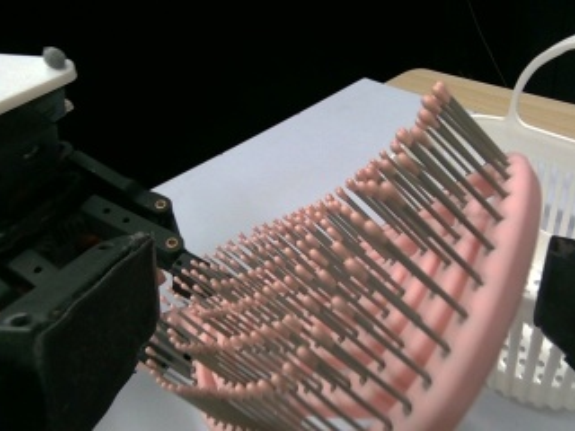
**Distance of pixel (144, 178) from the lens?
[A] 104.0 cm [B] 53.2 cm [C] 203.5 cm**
A

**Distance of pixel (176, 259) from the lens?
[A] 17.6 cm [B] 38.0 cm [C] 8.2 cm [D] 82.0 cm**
A

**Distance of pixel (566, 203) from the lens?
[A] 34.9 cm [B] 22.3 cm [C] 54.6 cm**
B

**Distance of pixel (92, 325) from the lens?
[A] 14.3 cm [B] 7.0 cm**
B

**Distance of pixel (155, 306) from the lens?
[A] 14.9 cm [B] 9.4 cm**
B

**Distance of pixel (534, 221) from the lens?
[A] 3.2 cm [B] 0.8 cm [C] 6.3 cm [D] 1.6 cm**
C

